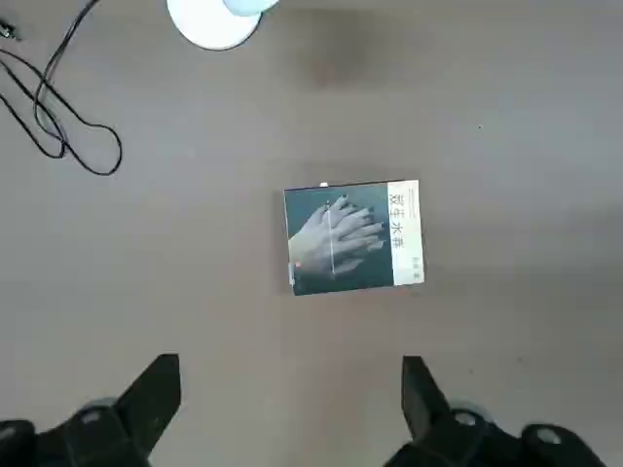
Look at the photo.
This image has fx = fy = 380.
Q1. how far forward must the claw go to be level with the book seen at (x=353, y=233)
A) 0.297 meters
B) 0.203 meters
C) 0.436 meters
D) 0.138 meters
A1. C

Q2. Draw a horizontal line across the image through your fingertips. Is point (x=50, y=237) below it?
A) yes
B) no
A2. B

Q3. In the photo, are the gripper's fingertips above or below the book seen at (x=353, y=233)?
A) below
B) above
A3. A

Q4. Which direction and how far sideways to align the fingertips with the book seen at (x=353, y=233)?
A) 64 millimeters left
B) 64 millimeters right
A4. B

